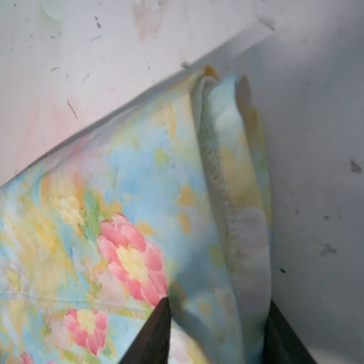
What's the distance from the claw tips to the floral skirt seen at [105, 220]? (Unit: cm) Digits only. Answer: 6.5
